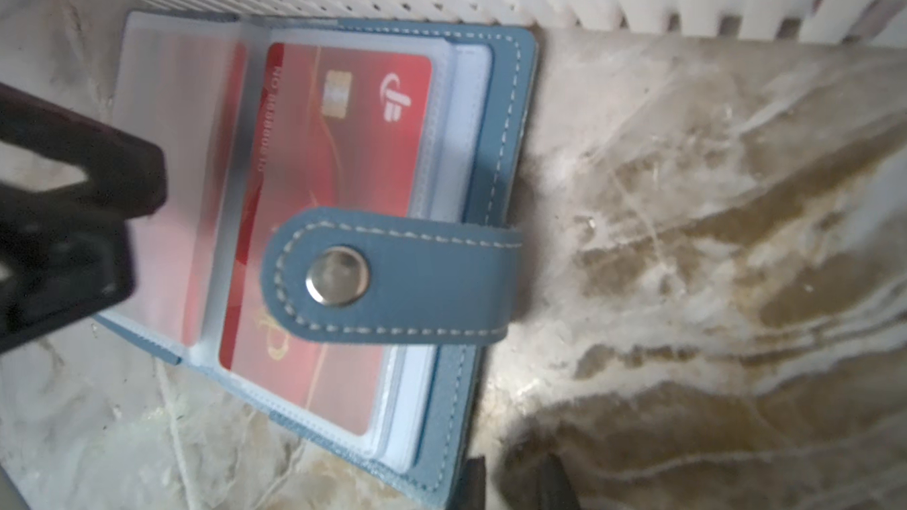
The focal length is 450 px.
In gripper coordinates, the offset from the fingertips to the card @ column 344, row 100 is 4 cm left, 6 cm up and 5 cm forward.
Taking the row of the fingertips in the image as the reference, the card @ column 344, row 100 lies above it.
